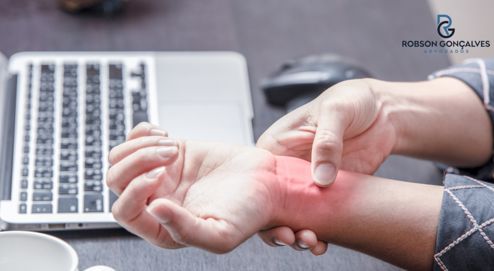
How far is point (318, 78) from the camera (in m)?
0.987
